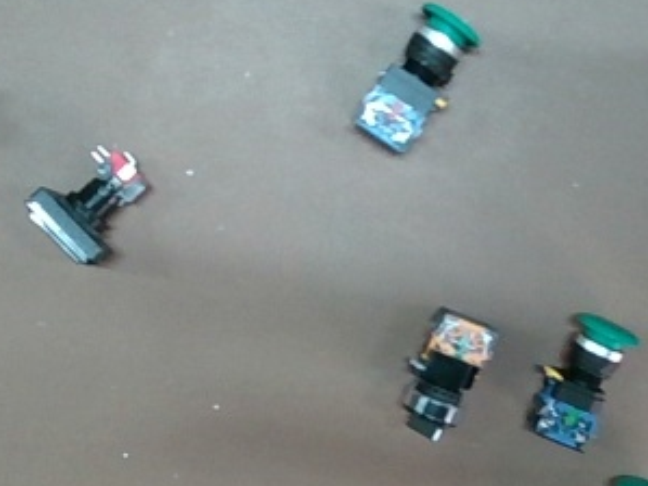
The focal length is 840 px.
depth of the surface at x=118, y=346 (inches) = 20.5
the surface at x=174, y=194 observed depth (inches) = 20.1
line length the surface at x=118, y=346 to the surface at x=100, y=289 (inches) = 1.4
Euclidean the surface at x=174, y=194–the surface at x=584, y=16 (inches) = 10.2
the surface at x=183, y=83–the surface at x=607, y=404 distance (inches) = 12.8
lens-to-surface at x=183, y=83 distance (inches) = 19.9
